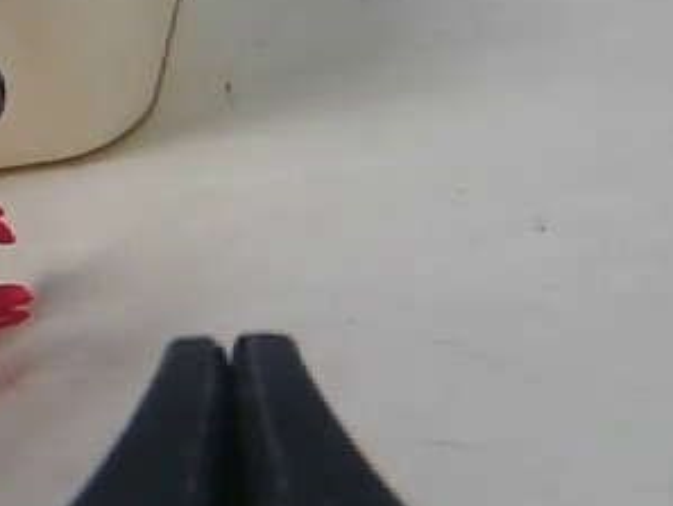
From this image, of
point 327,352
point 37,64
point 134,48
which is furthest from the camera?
point 134,48

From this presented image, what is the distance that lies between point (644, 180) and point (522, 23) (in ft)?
0.43

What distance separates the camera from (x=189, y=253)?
1.427ft

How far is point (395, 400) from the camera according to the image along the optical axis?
0.36 meters

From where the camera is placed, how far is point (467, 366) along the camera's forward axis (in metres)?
0.37

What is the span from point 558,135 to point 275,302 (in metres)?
0.14

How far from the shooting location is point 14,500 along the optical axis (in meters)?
0.35

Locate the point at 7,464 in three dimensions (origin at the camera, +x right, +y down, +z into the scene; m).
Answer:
(-0.107, 0.068, 0.367)

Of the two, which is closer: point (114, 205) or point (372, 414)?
point (372, 414)

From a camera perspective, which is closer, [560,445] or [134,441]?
[134,441]

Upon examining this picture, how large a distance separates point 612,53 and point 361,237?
0.501 ft

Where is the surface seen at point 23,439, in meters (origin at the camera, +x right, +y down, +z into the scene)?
(-0.104, 0.062, 0.374)

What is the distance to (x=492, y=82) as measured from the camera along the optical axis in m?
0.49

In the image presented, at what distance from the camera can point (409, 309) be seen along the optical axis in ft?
1.28

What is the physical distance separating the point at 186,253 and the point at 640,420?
0.18 metres

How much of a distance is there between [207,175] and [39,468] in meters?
0.15

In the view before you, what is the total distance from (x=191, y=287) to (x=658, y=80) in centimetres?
21.0

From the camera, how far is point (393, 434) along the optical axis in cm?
35.2

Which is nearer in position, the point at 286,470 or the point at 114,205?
the point at 286,470

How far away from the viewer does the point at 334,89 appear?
20.04 inches

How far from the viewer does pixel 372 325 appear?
0.39 meters

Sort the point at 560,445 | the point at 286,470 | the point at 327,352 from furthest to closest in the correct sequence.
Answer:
the point at 327,352
the point at 560,445
the point at 286,470

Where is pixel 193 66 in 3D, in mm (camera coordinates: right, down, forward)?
(-71, -92, 548)
